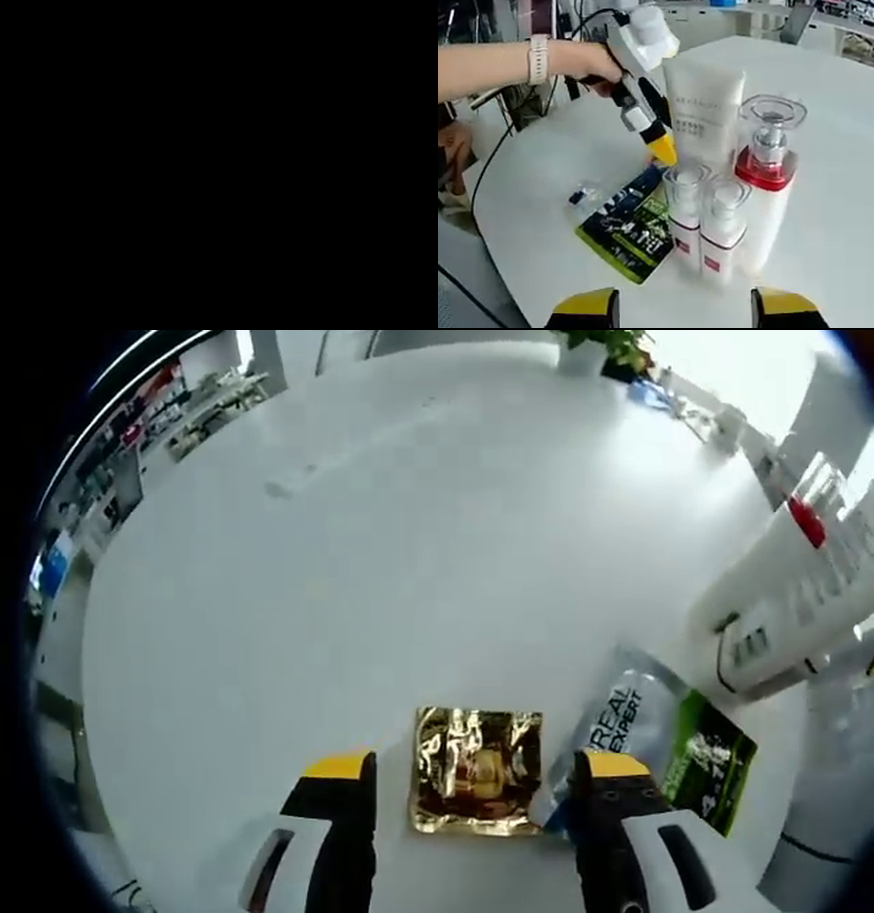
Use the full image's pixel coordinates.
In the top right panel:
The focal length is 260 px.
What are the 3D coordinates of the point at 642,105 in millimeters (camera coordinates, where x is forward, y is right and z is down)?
(314, -17, -73)

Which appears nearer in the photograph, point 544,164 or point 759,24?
point 544,164

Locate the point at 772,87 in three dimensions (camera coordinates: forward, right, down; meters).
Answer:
(0.548, 0.270, -0.183)

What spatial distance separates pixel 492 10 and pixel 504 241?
18.382 feet

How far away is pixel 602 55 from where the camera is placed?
0.285 metres

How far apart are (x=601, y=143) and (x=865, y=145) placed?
1.524ft

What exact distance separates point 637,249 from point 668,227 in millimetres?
42

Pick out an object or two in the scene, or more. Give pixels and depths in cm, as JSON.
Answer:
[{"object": "green pack", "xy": [628, 225], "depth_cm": 29.2}]

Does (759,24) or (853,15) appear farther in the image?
(853,15)

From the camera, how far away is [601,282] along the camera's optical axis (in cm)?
24.1

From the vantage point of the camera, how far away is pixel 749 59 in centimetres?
73.4

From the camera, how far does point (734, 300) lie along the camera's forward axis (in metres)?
0.204

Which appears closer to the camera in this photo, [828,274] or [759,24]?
[828,274]

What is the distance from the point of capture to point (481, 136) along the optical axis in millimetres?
1524

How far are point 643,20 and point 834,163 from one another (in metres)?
0.328

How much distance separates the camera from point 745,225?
0.165 meters

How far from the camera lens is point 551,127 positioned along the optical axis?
0.541 metres

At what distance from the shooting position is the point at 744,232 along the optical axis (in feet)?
0.553
